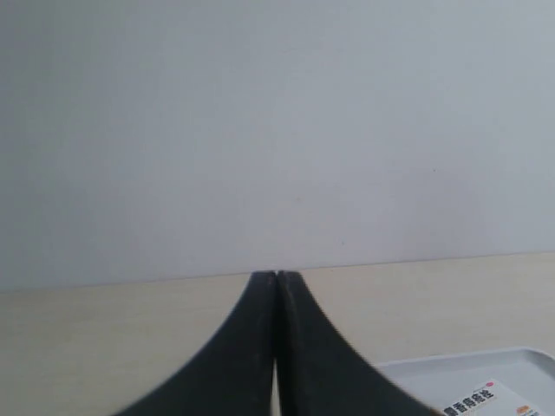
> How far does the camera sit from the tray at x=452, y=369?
The depth is 47 centimetres.
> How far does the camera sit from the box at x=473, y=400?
The depth is 42 centimetres.
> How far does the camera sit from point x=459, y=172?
The depth is 72 centimetres.
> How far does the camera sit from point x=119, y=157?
The depth is 61 centimetres.
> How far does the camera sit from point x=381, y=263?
The depth is 75 centimetres.
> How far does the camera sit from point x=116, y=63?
The depth is 58 centimetres.
